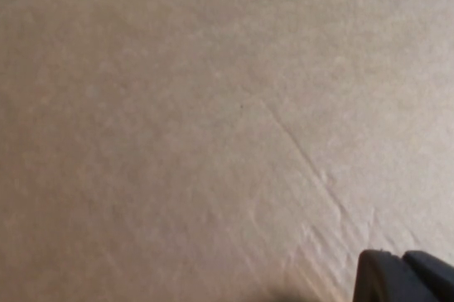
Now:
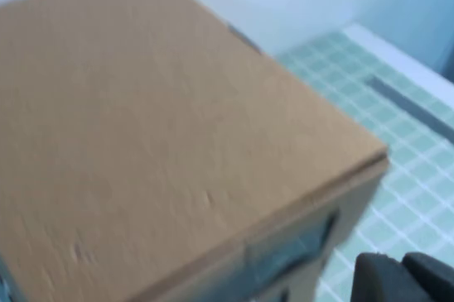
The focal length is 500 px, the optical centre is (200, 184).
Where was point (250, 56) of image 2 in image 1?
out of view
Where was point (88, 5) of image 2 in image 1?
out of view
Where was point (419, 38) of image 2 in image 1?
out of view
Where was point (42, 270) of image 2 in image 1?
out of view
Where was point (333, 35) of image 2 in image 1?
out of view
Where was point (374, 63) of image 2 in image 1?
out of view
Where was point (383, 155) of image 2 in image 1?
out of view
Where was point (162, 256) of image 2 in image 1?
out of view
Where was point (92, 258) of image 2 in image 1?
out of view
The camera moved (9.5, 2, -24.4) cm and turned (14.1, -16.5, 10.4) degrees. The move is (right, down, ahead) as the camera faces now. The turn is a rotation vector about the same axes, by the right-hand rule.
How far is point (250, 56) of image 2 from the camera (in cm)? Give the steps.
Same point in image 1: out of view, so can't triangulate
Estimated depth ≈ 45.8 cm
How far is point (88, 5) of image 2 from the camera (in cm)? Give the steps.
Same point in image 1: out of view, so can't triangulate
Estimated depth ≈ 50.5 cm
